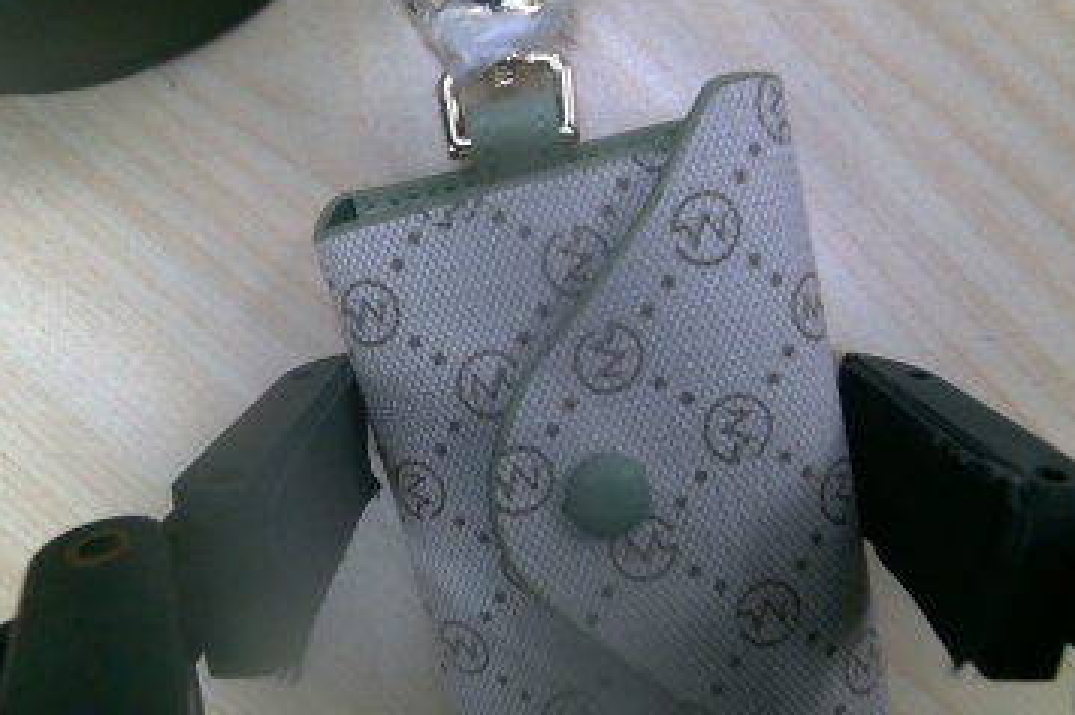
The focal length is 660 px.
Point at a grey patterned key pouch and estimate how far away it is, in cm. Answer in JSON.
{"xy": [578, 300], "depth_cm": 7.7}
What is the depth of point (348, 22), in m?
0.097
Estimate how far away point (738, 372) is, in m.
0.078
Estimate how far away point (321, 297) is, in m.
0.104
